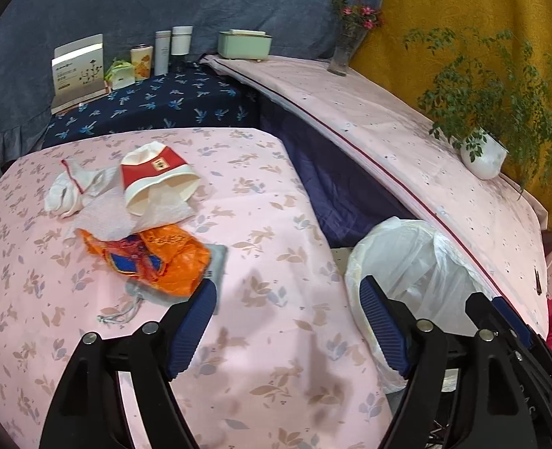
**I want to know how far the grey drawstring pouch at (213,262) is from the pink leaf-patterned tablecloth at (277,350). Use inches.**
Somewhere around 4.2 in.

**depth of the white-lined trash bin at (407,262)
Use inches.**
The white-lined trash bin at (407,262) sits about 14.3 in away.

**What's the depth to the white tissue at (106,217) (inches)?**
Around 7.8 in.

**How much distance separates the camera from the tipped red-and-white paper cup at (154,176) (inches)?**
Somewhere near 8.5 in.

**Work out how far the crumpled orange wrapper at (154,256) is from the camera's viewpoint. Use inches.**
Approximately 8.2 in.

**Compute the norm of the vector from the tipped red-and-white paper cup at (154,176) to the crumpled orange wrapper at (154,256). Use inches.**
It's about 3.2 in.

